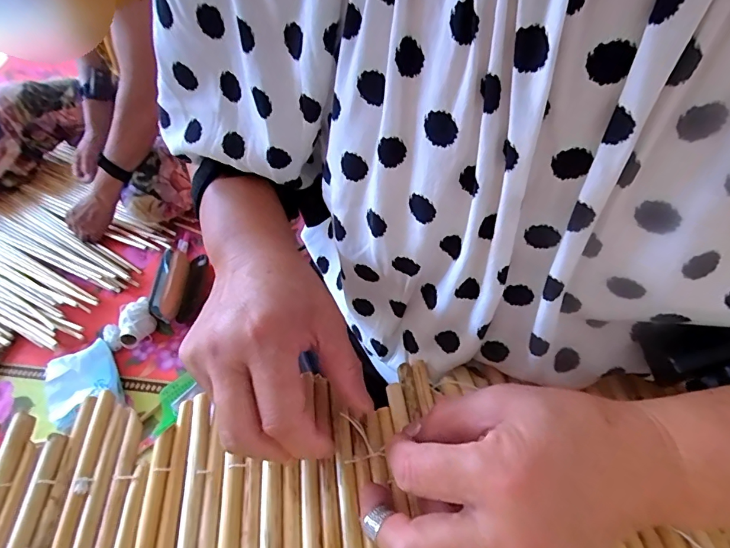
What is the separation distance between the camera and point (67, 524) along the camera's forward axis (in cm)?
21.0

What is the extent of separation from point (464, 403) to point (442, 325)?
6.3cm

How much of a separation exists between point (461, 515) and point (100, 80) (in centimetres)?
133.2

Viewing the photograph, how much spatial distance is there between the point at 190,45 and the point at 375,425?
0.809 ft

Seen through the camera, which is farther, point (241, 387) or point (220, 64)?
point (220, 64)

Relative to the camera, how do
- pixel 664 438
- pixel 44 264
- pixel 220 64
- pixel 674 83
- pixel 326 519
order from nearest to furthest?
pixel 674 83 < pixel 664 438 < pixel 326 519 < pixel 220 64 < pixel 44 264

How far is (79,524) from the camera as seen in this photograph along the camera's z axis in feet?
0.691

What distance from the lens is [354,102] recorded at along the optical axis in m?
0.214

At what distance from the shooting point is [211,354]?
20.9 cm

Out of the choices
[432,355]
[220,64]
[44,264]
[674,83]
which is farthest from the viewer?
[44,264]

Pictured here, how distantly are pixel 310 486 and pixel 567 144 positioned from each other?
209 millimetres

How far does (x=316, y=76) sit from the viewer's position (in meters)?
0.222

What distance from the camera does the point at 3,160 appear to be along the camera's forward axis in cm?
113.7

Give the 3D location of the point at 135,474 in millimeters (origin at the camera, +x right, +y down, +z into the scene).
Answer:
(-121, 106, 228)

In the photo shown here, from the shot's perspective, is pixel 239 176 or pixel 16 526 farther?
pixel 239 176

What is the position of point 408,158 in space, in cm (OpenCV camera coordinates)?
(2.2, -5.8, 21.7)

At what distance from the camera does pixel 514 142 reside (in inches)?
7.15

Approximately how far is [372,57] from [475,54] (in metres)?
0.050

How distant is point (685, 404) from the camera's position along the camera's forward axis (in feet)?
0.662

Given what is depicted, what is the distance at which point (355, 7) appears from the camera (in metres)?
0.189

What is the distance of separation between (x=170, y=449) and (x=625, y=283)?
25.4cm

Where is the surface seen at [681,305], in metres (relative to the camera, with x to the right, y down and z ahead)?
(0.158, 0.016, 0.216)

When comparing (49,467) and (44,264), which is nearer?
(49,467)
